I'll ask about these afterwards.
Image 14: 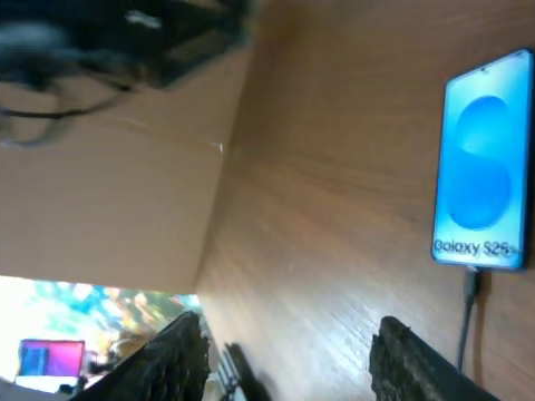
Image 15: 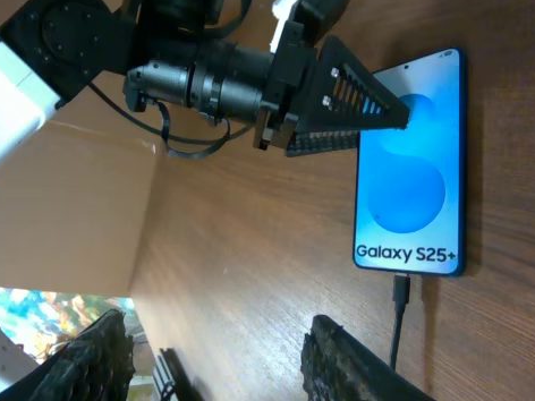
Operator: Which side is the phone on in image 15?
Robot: right
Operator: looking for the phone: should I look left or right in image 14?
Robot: right
